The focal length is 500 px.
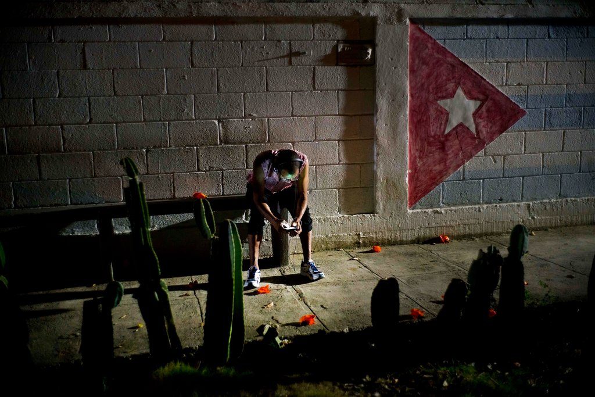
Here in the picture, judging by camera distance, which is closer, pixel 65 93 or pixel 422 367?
pixel 422 367

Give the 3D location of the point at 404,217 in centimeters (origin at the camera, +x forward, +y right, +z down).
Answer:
(574, 122, 22)

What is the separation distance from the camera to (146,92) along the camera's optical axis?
4.93m

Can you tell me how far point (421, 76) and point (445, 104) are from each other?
438mm

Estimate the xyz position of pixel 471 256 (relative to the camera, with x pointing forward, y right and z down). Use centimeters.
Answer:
(529, 184, 61)

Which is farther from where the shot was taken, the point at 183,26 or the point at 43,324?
the point at 183,26

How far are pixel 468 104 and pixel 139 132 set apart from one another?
12.0 feet

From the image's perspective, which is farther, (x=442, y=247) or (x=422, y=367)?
(x=442, y=247)

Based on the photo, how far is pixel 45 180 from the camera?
15.8ft

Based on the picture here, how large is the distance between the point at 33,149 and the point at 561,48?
5.93 m

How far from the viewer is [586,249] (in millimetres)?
5434

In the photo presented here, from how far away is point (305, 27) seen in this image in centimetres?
518

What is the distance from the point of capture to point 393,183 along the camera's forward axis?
5641 mm

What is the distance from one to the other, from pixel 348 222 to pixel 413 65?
1.87m

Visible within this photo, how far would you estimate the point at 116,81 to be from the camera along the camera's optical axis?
15.9ft

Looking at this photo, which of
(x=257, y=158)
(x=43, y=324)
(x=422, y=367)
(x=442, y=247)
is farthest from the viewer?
(x=442, y=247)

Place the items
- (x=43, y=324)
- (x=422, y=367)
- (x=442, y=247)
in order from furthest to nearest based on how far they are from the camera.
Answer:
(x=442, y=247), (x=43, y=324), (x=422, y=367)

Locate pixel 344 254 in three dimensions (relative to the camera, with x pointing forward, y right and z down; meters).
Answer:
(5.45, 0.51, 0.61)

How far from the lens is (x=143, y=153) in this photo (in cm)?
499

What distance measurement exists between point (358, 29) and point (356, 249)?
2.39 metres

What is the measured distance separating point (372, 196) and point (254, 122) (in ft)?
5.12

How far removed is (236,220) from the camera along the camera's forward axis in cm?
523

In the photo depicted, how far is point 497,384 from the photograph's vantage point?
2.92m
